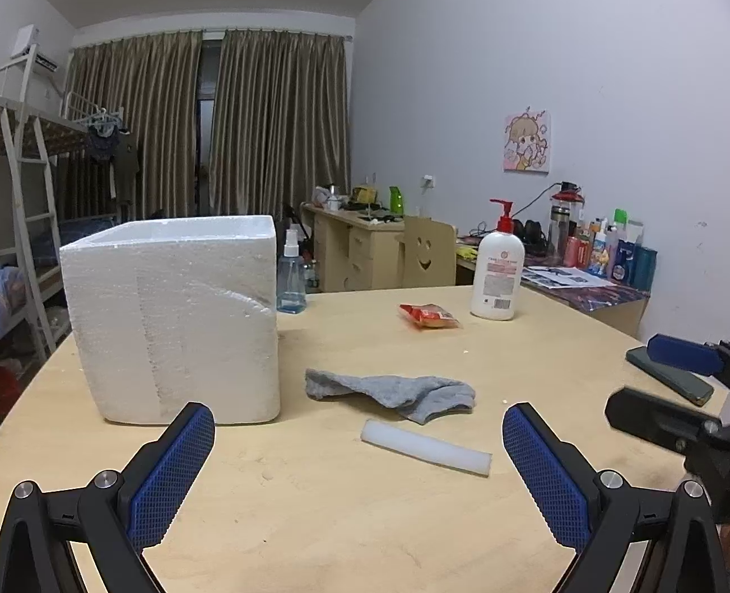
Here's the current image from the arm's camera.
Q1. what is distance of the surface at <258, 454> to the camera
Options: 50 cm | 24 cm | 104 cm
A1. 24 cm

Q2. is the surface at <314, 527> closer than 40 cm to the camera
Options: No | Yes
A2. Yes

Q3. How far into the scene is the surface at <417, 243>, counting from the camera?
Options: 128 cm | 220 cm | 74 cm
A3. 128 cm

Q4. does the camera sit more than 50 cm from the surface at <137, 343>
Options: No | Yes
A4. No

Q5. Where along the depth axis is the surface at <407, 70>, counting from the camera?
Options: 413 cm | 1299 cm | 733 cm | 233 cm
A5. 233 cm

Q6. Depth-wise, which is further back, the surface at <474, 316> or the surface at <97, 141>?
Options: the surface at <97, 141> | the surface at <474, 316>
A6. the surface at <97, 141>

